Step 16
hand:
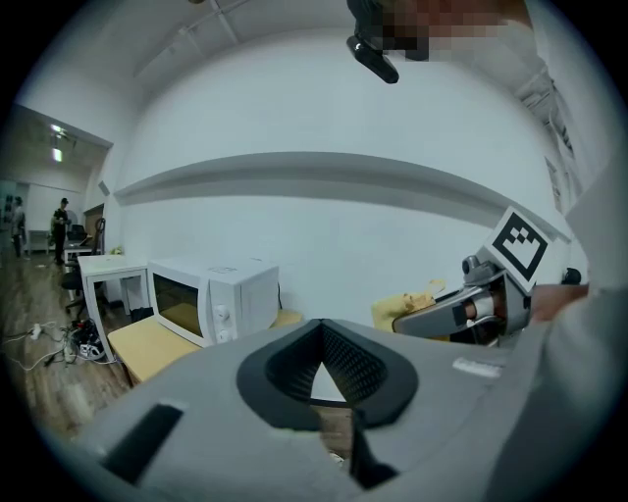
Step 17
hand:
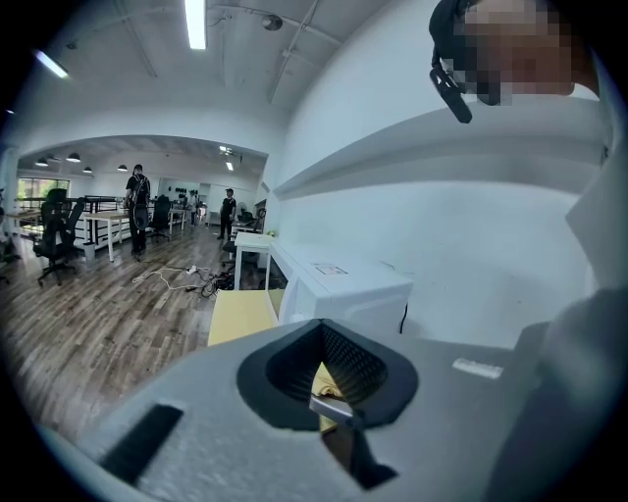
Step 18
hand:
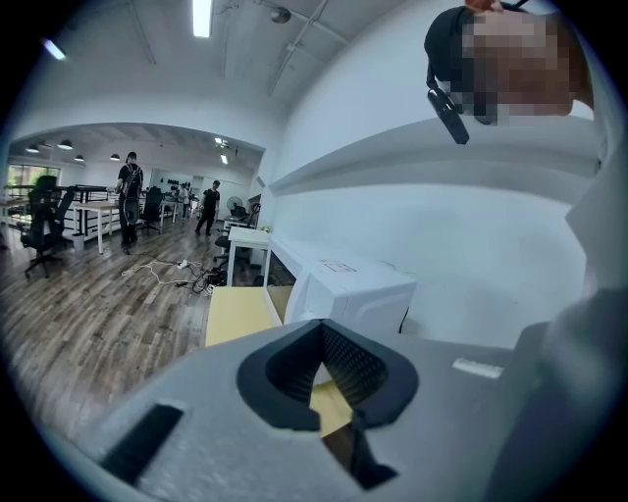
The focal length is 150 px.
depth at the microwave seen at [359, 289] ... 23.2 cm
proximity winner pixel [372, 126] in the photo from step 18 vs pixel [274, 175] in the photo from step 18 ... Pixel [372, 126] in the photo from step 18
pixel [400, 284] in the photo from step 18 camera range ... 30.1 cm
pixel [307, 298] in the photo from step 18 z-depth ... 27.0 cm
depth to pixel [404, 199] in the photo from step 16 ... 56.9 cm
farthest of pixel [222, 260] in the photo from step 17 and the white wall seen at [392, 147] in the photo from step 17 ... Pixel [222, 260] in the photo from step 17
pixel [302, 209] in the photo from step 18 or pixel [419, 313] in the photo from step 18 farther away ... Pixel [302, 209] in the photo from step 18
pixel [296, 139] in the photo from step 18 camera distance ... 135.5 cm
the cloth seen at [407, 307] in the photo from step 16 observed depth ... 14.0 cm
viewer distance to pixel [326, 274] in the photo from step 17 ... 31.3 cm
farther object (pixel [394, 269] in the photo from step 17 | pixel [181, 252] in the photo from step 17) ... Pixel [181, 252] in the photo from step 17
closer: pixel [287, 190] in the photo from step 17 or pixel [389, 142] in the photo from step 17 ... Pixel [389, 142] in the photo from step 17
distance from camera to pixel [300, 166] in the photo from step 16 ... 57.0 cm
